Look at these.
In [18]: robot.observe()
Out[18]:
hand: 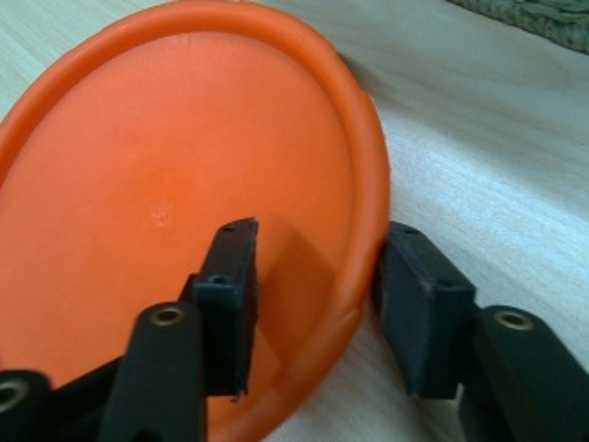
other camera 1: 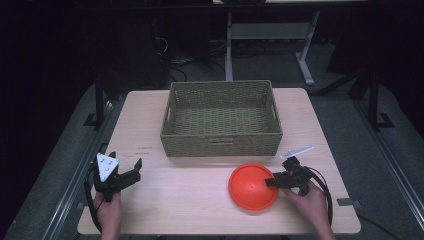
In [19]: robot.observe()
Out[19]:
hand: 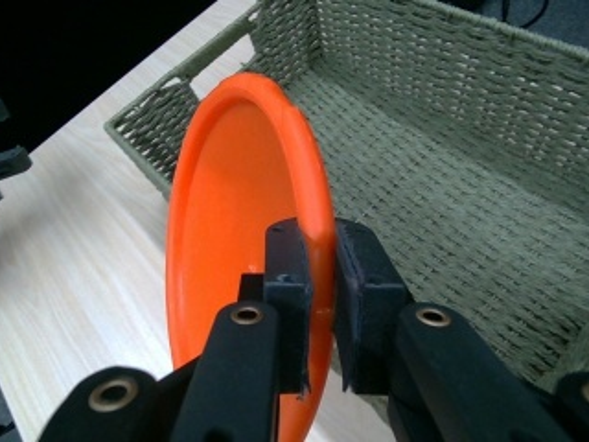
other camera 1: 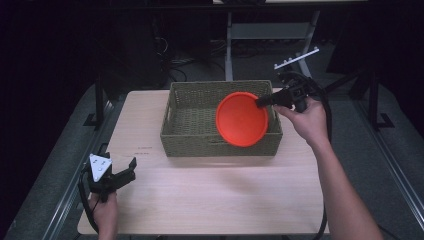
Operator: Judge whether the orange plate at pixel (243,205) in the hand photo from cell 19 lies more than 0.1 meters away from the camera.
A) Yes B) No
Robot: A
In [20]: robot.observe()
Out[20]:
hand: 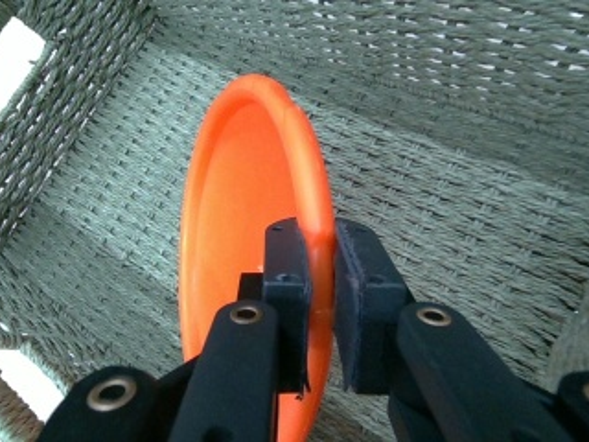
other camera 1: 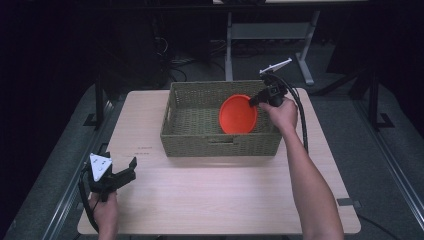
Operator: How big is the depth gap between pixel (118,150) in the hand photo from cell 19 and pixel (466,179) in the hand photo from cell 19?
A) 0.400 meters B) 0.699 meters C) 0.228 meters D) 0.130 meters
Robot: D
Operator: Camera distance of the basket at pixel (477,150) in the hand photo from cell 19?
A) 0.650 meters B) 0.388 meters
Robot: B
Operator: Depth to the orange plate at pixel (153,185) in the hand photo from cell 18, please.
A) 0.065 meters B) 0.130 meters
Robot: B
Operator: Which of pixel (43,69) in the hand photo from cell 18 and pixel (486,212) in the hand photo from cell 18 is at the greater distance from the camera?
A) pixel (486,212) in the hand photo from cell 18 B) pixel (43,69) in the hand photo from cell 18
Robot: B
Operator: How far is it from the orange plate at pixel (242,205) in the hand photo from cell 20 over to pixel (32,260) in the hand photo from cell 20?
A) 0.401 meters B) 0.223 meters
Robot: B
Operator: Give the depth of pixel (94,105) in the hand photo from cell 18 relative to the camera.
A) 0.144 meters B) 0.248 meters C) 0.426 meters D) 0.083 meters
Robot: A
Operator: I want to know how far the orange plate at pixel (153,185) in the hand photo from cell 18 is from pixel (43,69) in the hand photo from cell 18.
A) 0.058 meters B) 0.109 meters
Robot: B
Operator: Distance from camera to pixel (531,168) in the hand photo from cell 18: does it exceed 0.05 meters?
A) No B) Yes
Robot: B
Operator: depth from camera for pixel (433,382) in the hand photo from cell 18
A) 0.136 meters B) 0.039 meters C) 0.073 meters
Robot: C
